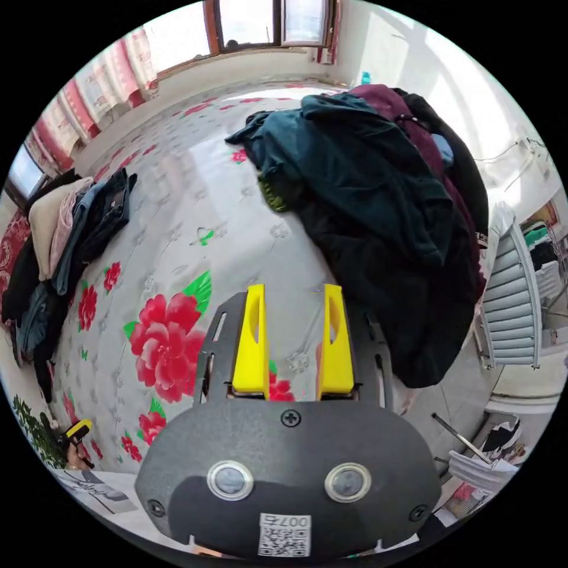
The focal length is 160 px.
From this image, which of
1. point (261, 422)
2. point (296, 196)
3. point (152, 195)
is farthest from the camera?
point (152, 195)

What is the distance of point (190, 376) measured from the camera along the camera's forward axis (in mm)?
260

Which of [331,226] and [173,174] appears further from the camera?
[173,174]

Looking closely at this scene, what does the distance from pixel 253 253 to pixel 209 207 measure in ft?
0.61

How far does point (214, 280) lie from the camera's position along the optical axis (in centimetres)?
30.6

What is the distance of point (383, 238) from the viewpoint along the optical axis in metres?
0.24

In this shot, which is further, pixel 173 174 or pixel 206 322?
pixel 173 174

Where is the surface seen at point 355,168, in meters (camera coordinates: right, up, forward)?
(0.128, 0.218, 0.236)

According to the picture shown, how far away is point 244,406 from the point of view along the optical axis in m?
0.05

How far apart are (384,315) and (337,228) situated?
0.558ft

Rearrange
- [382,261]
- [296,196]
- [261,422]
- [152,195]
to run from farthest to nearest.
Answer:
[152,195] → [296,196] → [382,261] → [261,422]

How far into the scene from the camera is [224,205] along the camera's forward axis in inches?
14.01

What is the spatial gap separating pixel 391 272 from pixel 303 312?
164 mm

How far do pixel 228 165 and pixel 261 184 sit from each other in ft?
0.53

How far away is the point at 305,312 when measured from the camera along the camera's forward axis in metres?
0.29

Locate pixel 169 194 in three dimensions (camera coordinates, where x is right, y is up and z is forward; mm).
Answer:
(-352, 292, 386)

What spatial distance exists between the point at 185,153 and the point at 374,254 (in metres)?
0.75

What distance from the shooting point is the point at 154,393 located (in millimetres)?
248

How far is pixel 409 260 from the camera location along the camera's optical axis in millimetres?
231

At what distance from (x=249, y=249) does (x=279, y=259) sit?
2.50 inches

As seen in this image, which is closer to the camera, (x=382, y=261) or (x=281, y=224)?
(x=382, y=261)

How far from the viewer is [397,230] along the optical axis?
227 millimetres

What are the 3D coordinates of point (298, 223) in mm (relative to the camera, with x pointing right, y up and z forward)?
(30, 138, 333)
